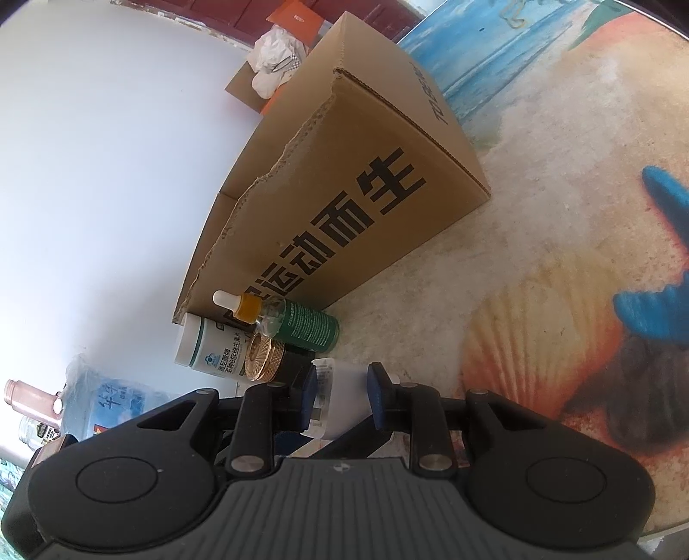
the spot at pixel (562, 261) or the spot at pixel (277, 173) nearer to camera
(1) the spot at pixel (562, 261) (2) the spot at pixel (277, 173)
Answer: 1
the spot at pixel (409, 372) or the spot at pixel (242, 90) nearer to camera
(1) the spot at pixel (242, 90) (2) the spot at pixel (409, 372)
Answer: 2
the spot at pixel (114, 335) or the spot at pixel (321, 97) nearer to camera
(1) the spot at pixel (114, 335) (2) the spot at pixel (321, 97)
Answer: 2
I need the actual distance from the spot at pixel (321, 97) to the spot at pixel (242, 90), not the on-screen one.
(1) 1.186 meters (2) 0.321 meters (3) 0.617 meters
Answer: 1
